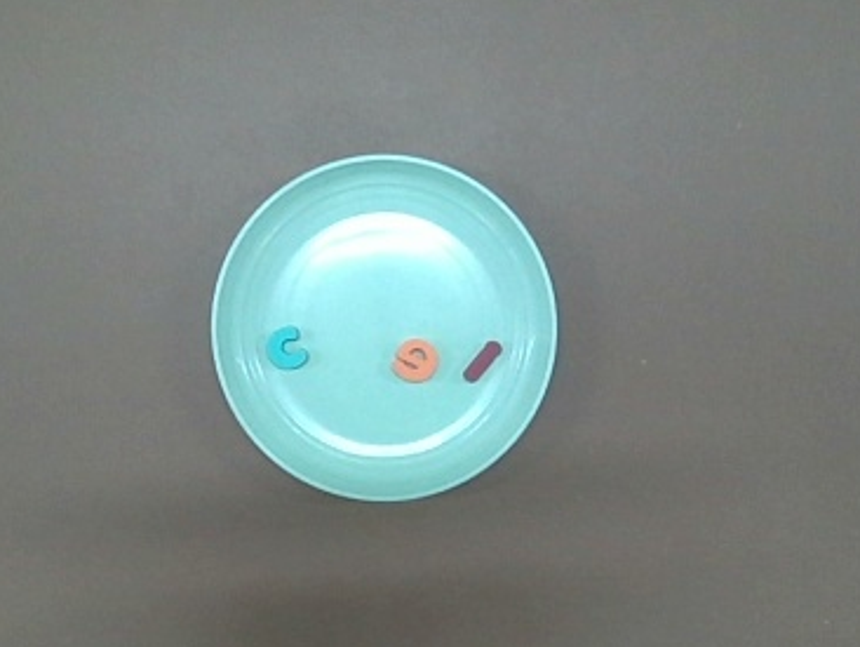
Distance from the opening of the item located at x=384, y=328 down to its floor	19 millimetres
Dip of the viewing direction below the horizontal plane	86°
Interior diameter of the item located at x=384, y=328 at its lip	186 millimetres
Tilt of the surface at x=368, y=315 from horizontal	1°
